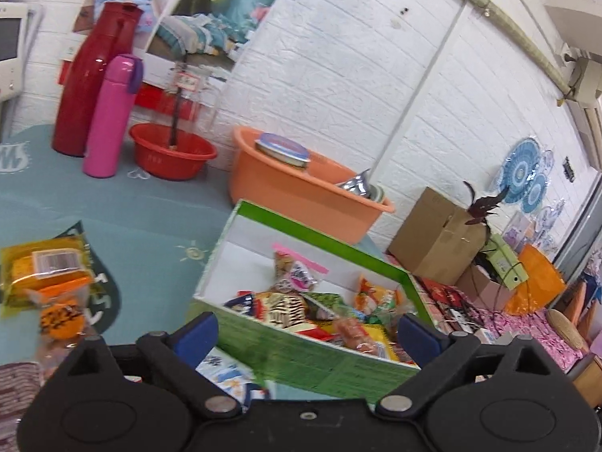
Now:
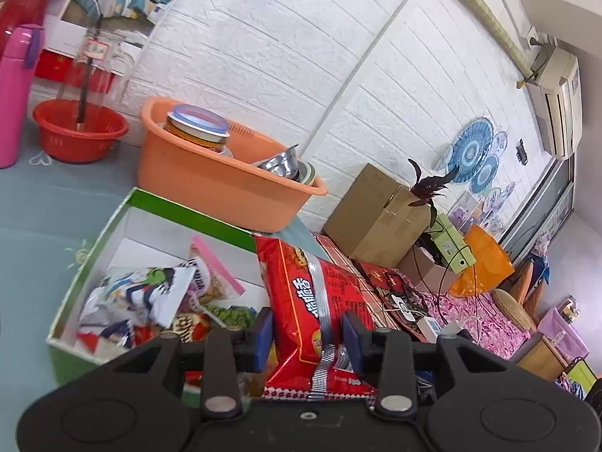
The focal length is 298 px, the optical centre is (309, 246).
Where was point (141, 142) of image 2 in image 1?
[225, 167]
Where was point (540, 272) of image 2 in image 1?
[592, 292]
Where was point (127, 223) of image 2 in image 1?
[231, 229]
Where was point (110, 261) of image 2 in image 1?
[218, 258]
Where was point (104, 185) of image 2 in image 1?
[201, 199]
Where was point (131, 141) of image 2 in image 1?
[216, 165]
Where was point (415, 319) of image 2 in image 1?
[472, 331]
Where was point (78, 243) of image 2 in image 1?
[187, 242]
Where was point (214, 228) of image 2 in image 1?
[307, 235]
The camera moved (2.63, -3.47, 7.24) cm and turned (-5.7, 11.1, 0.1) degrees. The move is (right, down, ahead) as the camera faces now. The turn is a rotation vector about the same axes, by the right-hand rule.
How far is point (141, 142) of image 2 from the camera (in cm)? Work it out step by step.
In image 1: (225, 167)
Lens distortion: too large to triangulate
Depth by eye ≈ 50.3 cm
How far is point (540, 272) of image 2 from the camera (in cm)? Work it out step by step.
In image 1: (592, 292)
Lens distortion: too large to triangulate
Depth by eye ≈ 227.3 cm
